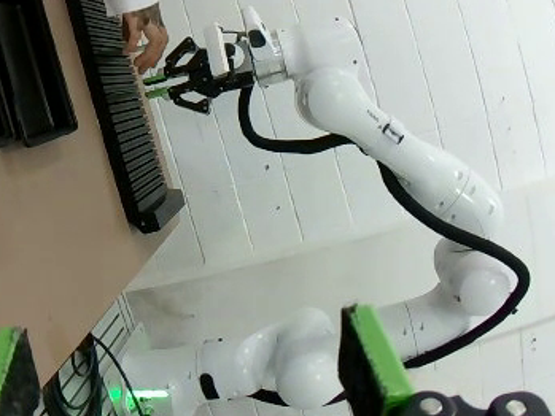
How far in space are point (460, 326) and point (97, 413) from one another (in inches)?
23.60

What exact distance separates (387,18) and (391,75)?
20.2cm

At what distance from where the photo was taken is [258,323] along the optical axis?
2096mm

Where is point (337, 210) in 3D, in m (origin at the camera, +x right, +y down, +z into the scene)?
(0.218, 0.010, 2.065)

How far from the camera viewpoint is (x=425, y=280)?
2003mm

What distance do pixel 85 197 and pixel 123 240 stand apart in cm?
11.8

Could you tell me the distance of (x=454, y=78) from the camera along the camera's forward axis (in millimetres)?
1943

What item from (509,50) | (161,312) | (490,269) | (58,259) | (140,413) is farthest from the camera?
(161,312)

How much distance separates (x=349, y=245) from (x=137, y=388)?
1173 mm

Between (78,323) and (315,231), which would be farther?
(315,231)

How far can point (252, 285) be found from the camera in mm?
2078

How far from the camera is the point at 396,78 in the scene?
1.965m

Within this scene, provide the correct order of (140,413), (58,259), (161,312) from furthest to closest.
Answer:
(161,312)
(140,413)
(58,259)

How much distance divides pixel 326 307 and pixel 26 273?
5.256 ft

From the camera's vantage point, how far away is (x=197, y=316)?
211.8 centimetres

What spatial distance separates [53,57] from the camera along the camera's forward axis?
650 mm

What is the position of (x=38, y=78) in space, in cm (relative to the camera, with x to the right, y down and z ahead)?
(-28.8, -15.5, 64.3)

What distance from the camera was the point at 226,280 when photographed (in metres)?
2.087

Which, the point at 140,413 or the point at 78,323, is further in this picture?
the point at 140,413

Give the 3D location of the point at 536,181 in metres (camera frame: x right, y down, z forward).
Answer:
(0.949, -0.077, 1.958)

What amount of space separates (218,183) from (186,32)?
56.5 centimetres

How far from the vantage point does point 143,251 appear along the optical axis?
2.928 ft
